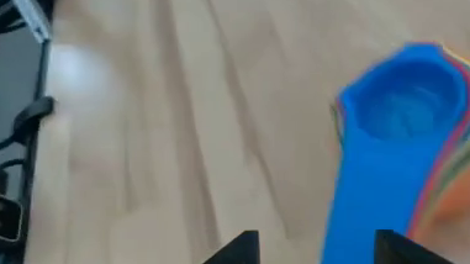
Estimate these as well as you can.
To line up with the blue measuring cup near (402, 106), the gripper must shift right.
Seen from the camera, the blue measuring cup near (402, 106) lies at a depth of two hundred one millimetres.
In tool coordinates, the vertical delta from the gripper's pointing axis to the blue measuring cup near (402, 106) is eighteen millimetres up.
